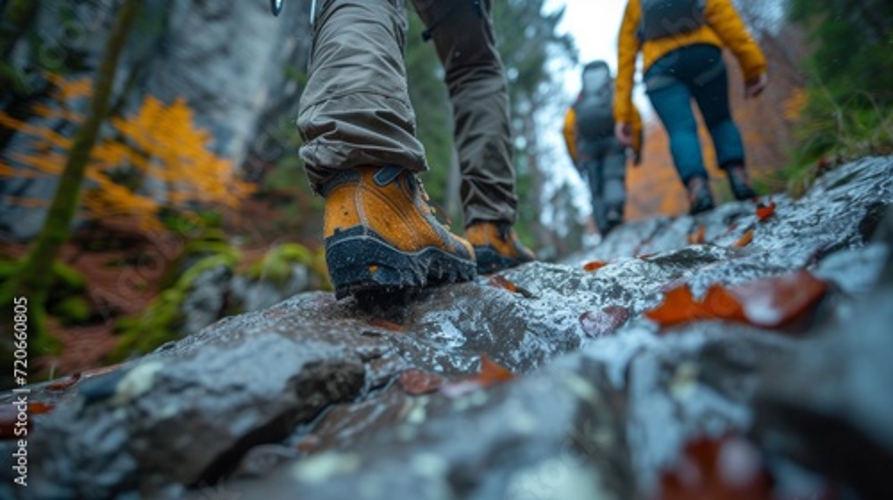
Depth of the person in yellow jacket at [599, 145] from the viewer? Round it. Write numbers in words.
four hundred twenty-four centimetres

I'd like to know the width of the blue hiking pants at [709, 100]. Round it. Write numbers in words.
forty-three centimetres

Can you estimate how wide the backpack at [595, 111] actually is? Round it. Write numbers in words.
thirty-five centimetres

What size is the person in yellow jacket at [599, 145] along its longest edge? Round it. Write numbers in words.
one hundred forty-seven centimetres

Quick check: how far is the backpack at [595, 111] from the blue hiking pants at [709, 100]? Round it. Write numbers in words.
one hundred twenty-eight centimetres

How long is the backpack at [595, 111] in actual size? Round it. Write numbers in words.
sixty-five centimetres

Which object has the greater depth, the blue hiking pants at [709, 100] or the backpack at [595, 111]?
the backpack

